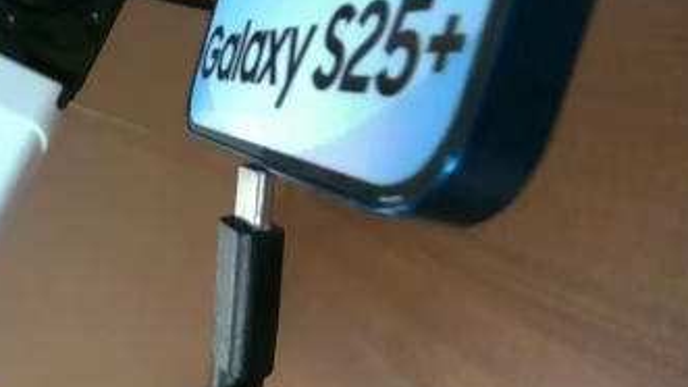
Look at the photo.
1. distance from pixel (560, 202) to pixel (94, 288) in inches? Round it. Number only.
24
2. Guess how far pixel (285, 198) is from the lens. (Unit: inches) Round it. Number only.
35
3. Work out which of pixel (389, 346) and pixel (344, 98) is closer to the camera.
pixel (344, 98)
